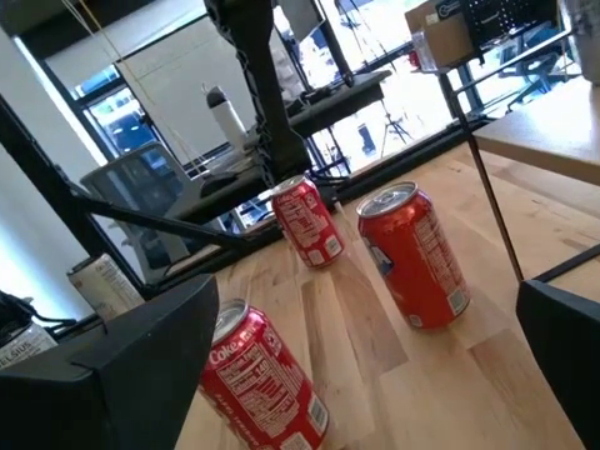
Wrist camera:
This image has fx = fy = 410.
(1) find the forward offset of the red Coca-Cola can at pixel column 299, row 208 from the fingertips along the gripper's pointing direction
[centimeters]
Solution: 41.6
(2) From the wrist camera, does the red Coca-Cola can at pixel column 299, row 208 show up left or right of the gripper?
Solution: left
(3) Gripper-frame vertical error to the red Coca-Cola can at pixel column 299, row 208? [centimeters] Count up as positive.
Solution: -11.0
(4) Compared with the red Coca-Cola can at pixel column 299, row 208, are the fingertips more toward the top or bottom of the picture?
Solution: bottom
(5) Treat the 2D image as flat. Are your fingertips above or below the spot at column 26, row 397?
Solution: above
